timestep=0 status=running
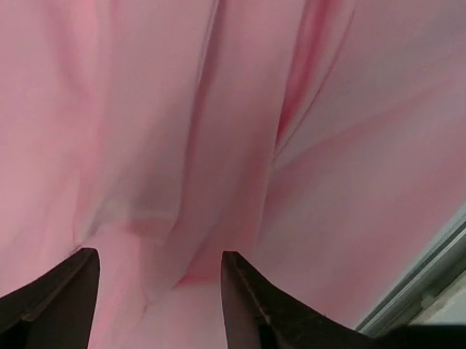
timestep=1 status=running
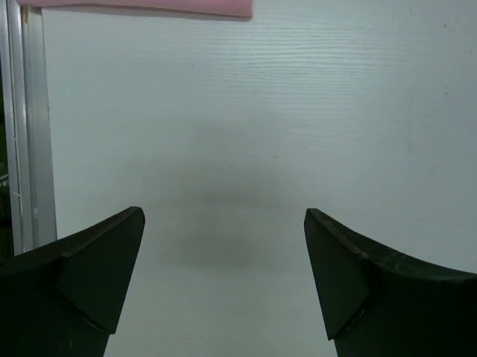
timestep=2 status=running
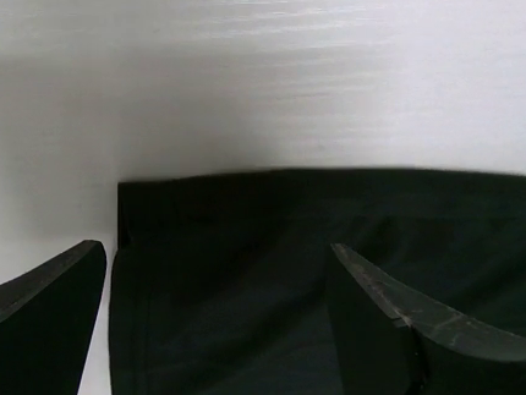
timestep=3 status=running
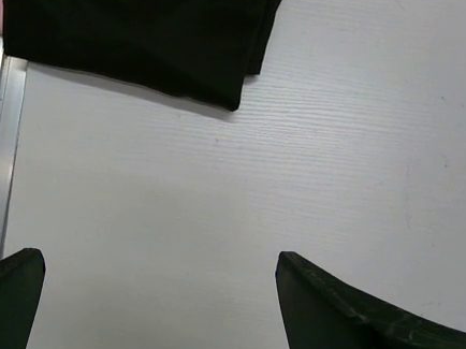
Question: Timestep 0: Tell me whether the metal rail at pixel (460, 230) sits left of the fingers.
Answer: no

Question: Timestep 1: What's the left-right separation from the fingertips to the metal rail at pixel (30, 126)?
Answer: 21.5 cm to the left.

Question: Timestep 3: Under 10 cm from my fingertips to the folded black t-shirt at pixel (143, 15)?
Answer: no

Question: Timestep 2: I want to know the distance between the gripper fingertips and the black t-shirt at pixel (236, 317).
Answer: Around 7.5 cm, I'd say.

